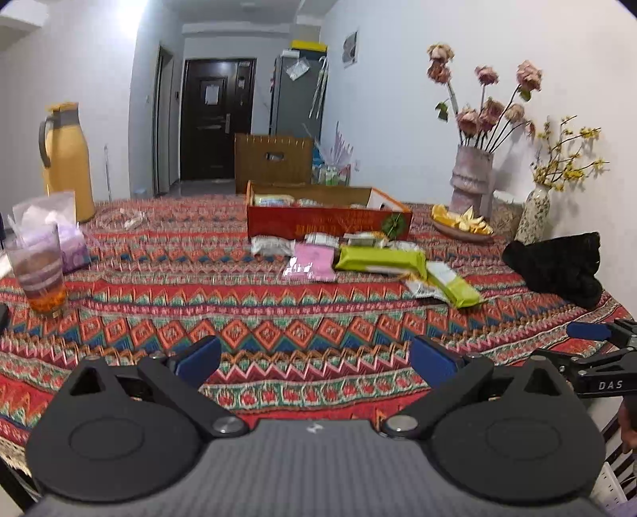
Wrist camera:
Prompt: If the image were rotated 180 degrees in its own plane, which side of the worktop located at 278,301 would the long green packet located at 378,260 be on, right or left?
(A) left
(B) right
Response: A

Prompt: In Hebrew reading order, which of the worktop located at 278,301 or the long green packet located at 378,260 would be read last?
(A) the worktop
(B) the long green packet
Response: A

